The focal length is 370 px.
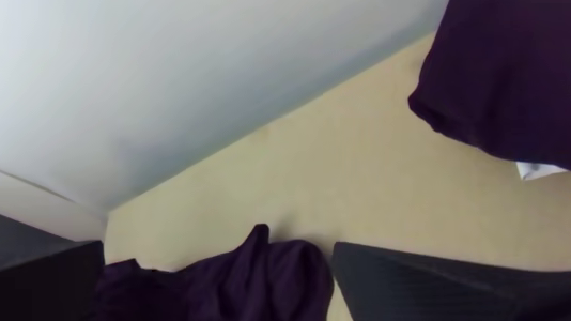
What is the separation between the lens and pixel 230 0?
1.898 ft

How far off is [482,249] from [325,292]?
0.203 m

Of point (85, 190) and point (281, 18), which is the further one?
point (85, 190)

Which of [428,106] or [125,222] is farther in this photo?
[125,222]

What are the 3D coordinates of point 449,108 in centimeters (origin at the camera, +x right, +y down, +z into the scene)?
(17.3, -5.2, 35.4)

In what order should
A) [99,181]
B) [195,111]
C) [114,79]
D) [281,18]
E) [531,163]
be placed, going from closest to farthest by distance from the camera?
[531,163]
[281,18]
[114,79]
[195,111]
[99,181]

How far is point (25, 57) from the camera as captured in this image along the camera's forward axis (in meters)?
0.625

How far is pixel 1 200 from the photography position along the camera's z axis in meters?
1.260

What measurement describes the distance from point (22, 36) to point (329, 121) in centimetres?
62.7

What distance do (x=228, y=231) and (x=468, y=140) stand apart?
0.422 meters

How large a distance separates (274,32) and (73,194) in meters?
1.008

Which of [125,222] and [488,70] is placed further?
[125,222]

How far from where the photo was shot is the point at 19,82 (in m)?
0.687

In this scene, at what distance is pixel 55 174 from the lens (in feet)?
3.501

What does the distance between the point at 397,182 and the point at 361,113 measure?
127 millimetres

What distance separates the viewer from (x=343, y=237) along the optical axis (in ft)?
1.567

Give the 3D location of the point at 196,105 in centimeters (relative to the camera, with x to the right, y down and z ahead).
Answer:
(-20.1, -12.6, 81.1)

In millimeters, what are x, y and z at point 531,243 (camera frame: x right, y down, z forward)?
(264, 85, 316)

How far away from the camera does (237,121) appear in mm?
865

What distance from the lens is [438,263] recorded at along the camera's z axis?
0.069 metres

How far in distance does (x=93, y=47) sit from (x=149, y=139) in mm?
332

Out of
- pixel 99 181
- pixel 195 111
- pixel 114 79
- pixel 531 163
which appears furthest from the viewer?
pixel 99 181

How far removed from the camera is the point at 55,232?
5.228ft
